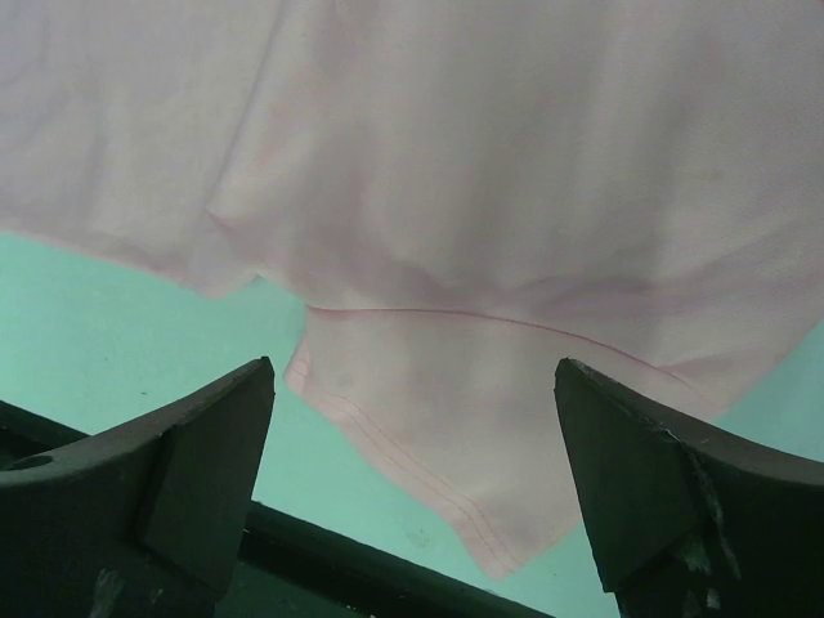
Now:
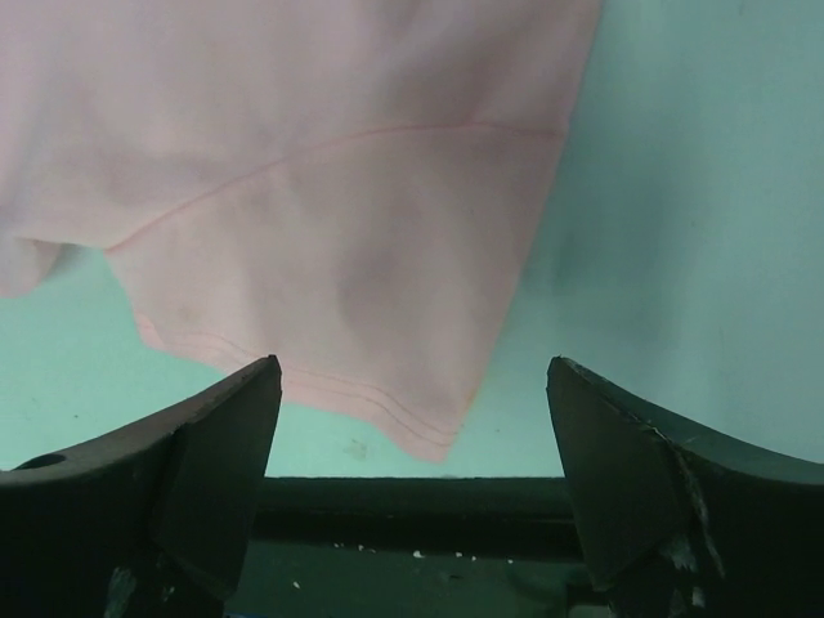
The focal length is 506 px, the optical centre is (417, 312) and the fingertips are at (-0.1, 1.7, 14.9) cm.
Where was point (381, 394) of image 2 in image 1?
[474, 509]
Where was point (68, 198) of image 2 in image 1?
[312, 262]
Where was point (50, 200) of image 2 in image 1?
[297, 256]
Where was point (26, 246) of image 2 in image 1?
[250, 276]
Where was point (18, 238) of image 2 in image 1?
[252, 272]
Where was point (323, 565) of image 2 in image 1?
out of view
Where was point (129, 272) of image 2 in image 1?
[321, 332]
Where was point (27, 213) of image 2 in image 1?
[275, 260]
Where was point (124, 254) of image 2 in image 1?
[325, 318]
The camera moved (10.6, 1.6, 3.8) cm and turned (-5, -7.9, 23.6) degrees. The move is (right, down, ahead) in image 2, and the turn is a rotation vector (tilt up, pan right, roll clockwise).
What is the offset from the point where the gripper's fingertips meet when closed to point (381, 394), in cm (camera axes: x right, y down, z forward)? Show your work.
Same point in image 1: (474, 509)
Lens distortion: small
With the camera's turn undone = (474, 509) rotated by (5, 7.9, -23.6) degrees = (609, 413)
Shift in x = 609 - 381 = 228 px
Pixels from centre = 609 - 417 = 192 px
Depth = (focal length × move right - pixels from centre × move ahead) / shift = (506 × 10.6 - 192 × 3.8) / 228 = (5363.6 - 729.6) / 228 = 4634 / 228 = 20.3 cm
Right of the camera = (x - centre x) × depth / focal length = (381 - 417) × 20.3 / 506 = -1.4 cm
Down from the camera = (y - centre y) × depth / focal length = (394 - 312) × 20.3 / 506 = 3.3 cm
From the fingertips = (right, down, depth) - fingertips = (-1.4, 3.3, 20.3) - (-0.1, 1.7, 14.9) = (-1.3, 1.6, 5.4) cm
Is that point where the fingertips would close? no
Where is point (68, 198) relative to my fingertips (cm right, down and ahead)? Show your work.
Same point in image 1: (312, 262)
Lens distortion: small
With the camera's turn undone = (312, 262) rotated by (5, 7.9, -23.6) degrees = (361, 251)
Shift in x = 361 - 68 = 293 px
Pixels from centre = 361 - 417 = -56 px
Depth = (focal length × move right - pixels from centre × move ahead) / shift = (506 × 10.6 - (-56) × 3.8) / 293 = (5363.6 - (-212.8)) / 293 = 5576.4 / 293 = 19.0 cm
Right of the camera ≈ -13.3 cm
Down from the camera ≈ -4.3 cm
From the fingertips = (right, down, depth) - fingertips = (-13.3, -4.3, 19.0) - (-0.1, 1.7, 14.9) = (-13.2, -6.0, 4.1) cm
Is that point where the fingertips would close? no
